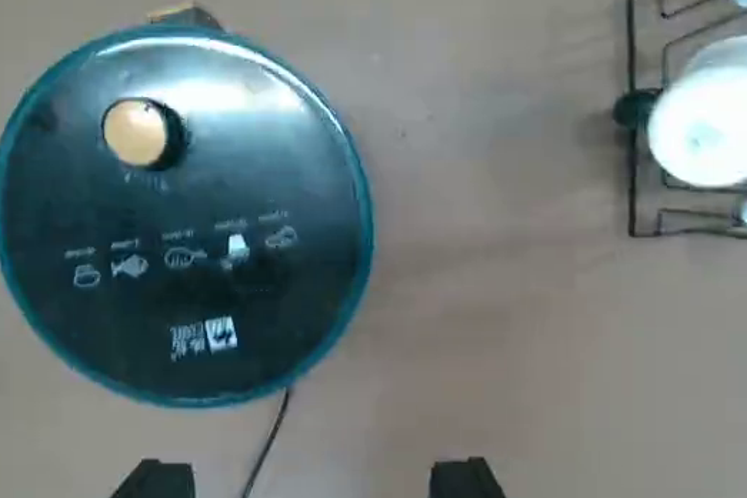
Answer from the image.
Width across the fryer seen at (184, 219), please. 0.208 metres
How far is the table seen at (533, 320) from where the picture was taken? 0.580 metres
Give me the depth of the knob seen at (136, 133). 0.268 metres
